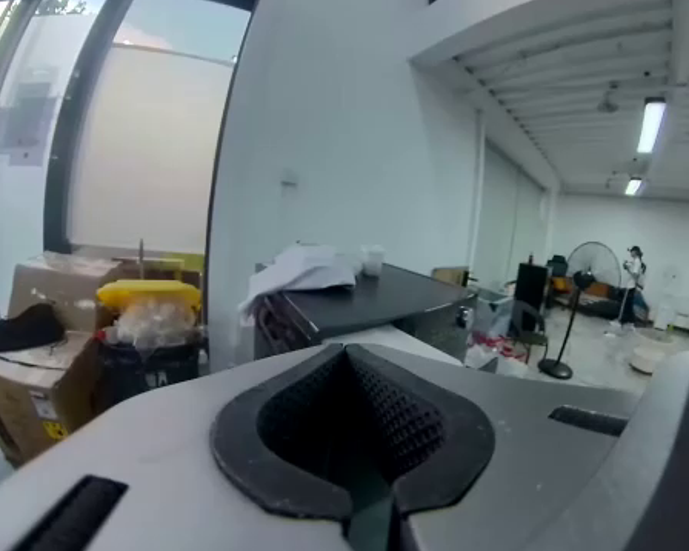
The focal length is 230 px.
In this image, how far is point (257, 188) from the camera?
3.621 feet

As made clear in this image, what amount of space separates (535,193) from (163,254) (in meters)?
5.802

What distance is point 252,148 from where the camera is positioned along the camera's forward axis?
102.6 cm

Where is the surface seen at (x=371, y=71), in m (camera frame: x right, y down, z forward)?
(0.196, -1.375, 1.212)

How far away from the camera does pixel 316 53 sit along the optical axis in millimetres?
997

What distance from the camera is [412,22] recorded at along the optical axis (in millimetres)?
1185

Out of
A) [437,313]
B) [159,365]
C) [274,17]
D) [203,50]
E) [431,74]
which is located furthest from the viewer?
[431,74]

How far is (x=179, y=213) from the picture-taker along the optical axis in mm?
1182

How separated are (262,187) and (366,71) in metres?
1.082

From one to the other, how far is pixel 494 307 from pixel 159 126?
8.850 ft

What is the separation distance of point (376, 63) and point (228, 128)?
1.139 meters

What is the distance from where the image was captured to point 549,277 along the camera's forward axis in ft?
8.692

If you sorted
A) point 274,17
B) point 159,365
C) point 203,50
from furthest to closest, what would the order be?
point 203,50 → point 274,17 → point 159,365

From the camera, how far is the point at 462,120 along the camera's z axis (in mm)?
1821

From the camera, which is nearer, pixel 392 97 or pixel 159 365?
pixel 159 365

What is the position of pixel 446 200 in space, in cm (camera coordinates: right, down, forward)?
(93.3, -65.1, 193.6)

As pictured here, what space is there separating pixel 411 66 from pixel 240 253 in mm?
1887

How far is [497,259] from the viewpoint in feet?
10.522

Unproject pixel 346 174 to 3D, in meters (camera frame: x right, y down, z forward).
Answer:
(0.017, -0.622, 1.348)

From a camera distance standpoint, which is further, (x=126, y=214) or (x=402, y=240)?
(x=402, y=240)

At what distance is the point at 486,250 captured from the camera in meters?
2.926

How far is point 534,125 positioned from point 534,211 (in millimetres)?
2207
